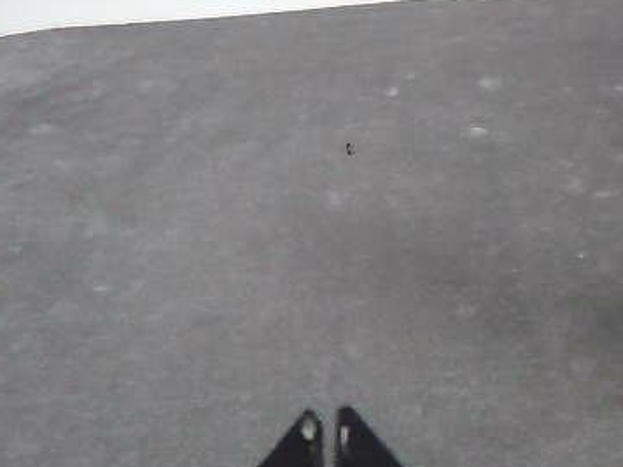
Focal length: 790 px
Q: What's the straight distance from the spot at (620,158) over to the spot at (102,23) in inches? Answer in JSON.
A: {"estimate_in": 18.5}
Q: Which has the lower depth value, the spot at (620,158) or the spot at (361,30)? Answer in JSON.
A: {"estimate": "spot at (620,158)"}
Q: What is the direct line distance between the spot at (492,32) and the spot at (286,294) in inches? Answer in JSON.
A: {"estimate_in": 13.6}
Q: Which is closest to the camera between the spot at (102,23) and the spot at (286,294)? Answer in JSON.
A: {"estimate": "spot at (286,294)"}
